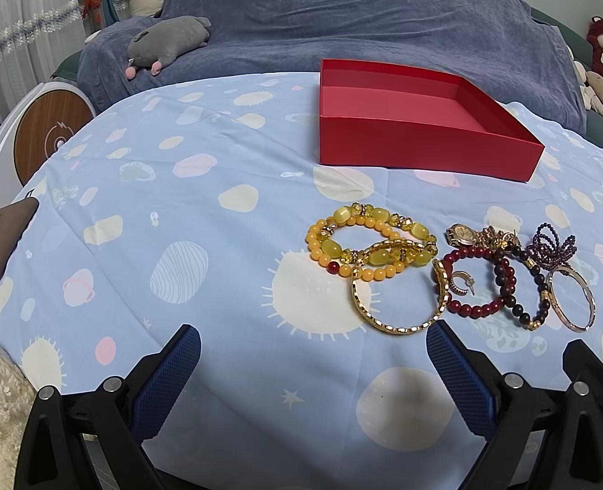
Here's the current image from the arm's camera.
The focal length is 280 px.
Query: What depth would a depth sensor at the camera report for the blue patterned cloth at [202, 202]?
Result: around 219 mm
Query: Which of these two is further from the camera: the point at [189, 83], the point at [442, 228]?
Result: the point at [189, 83]
Query: the depth at the point at [472, 195]?
Result: around 215 mm
